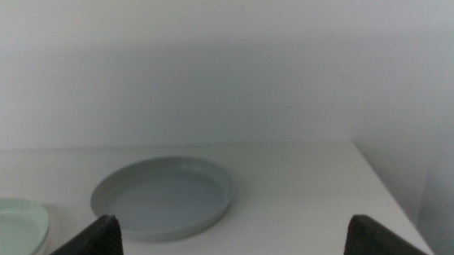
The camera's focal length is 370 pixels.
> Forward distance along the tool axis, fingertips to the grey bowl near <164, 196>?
about 34.1 cm
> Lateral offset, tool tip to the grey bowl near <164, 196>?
left 7.5 cm
